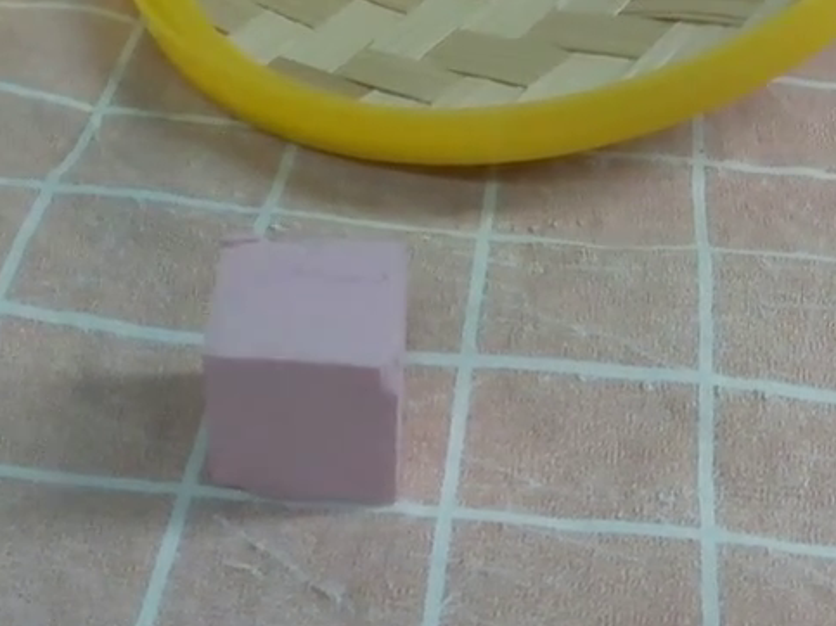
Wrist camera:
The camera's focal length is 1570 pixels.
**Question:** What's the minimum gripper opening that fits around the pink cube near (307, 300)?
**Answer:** Somewhere near 0.033 m.

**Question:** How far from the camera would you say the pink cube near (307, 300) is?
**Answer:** I'd say 0.274 m.

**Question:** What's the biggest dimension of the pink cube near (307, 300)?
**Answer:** It comes to about 0.047 m.

